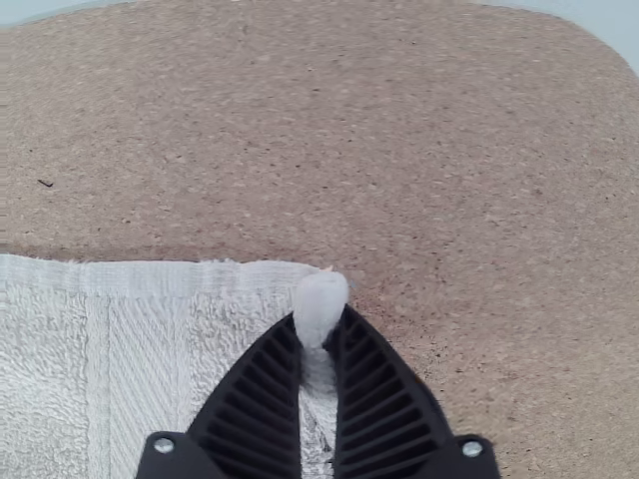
Operator: Range to the towel at 140,328? (Unit: cm) Roughly is fine.
Robot: 13cm
Operator: How far is the towel at 140,328 to point 543,410? (Unit: cm) Roughly is fine.
Robot: 10cm
Operator: How far apart, point to point, are point 370,78 and point 13,227? (Unit: cm) Roughly is fine.
Robot: 11cm
Operator: In three-dimensional space, how far apart are point 30,234 and point 152,267? (Unit: cm) Roughly is fine.
Robot: 4cm
Operator: Please verify whether the lens is less than 30cm from point 232,248. Reply YES or NO.
Robot: YES
Operator: Tell me how far into the scene point 152,267 sits, measured from the camera. (Unit: cm) Roughly is fine.
Robot: 13cm
